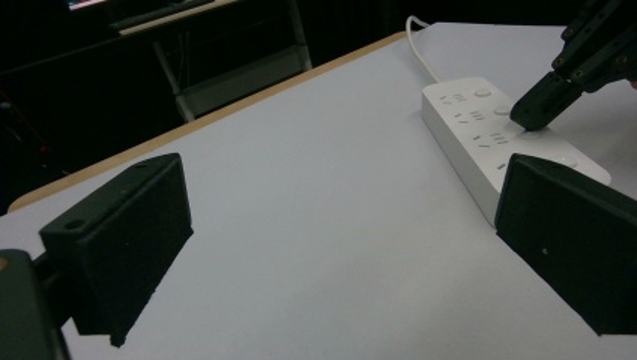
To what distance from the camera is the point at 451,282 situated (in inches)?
7.83

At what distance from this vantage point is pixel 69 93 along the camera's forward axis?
153.4 cm

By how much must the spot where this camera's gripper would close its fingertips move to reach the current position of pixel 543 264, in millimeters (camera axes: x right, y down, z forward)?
(45, 19, -32)

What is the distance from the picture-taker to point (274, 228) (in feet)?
0.900

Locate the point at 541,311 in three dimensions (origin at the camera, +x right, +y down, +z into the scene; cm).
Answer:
(12.0, 7.1, 17.4)

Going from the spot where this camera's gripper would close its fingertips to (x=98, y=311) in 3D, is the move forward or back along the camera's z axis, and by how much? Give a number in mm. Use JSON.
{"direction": "back", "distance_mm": 50}

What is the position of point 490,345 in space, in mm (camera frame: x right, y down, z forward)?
(88, 85, 165)

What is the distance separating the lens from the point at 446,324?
0.179m

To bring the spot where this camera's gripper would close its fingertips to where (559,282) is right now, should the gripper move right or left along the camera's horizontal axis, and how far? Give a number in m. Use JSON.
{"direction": "right", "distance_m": 0.046}

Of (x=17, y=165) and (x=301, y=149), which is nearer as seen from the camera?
(x=301, y=149)

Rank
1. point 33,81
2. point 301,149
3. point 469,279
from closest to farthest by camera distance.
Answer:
point 469,279
point 301,149
point 33,81

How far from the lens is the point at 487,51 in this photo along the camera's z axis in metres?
0.505

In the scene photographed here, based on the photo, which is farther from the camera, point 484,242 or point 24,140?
point 24,140

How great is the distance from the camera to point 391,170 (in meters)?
0.305

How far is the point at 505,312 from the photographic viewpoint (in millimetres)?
177

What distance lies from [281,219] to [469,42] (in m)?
0.486

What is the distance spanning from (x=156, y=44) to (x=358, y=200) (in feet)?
5.138

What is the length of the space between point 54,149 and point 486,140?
6.545 feet

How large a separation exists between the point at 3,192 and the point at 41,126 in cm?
34.7

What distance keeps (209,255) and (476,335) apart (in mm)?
197

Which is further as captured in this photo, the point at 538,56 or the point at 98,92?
the point at 98,92

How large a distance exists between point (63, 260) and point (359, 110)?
39.7 centimetres

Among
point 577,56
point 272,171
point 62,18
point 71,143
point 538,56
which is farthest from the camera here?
point 71,143

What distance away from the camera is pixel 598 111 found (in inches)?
12.15

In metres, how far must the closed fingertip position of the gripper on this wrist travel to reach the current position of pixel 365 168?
0.208

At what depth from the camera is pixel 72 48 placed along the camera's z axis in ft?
4.601

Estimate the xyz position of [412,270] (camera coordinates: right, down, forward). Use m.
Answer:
(0.061, 0.059, 0.212)
